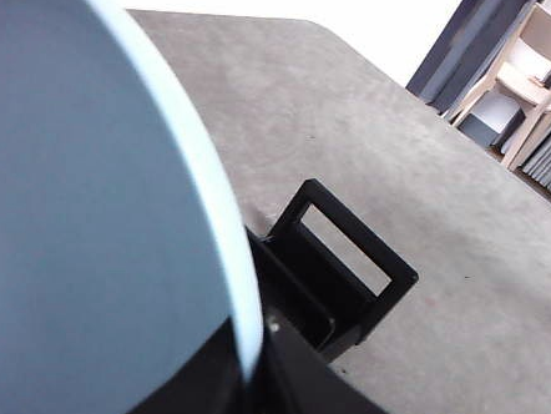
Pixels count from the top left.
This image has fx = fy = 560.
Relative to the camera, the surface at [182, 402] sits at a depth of 8.8cm.
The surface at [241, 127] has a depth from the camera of 65.3cm.
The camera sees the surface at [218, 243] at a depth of 10.4cm.
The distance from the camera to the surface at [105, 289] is 15.8cm.
